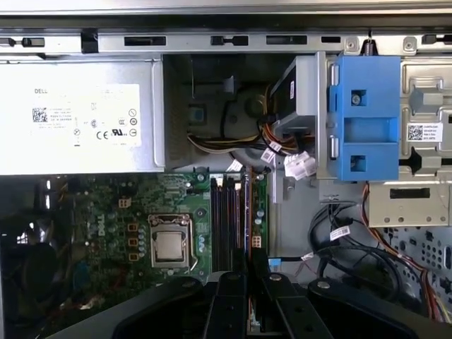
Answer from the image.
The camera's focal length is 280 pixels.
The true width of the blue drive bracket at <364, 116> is 0.04 m.
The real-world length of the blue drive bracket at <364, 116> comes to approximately 0.08 m.
